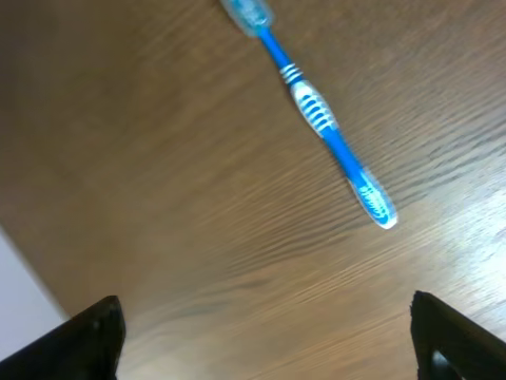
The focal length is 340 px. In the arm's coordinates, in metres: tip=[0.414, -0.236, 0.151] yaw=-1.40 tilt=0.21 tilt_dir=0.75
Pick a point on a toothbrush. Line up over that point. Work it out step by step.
Toothbrush: pixel (251, 16)
Going straight down, the gripper lands at: (285, 182)
Error right in the picture ≈ -0.024 m
Error up in the picture ≈ 0.109 m
Picture right, in the arm's axes = (cos(yaw), sin(yaw)) = (cos(-1.40), sin(-1.40)) = (0.170, -0.985)
Picture up, in the arm's axes = (-sin(yaw), cos(yaw)) = (0.985, 0.170)
Move = error right × picture right + error up × picture up = -0.024 × (0.170, -0.985) + 0.109 × (0.985, 0.170) = (0.103, 0.042) m
Goal = tip + move = (0.414, -0.236) + (0.103, 0.042) = (0.517, -0.194) m
Distance to move = √(0.103² + 0.042²) = 0.111 m
Already lined up (within 0.02 m)? 0.111 ≥ 0.02, so no
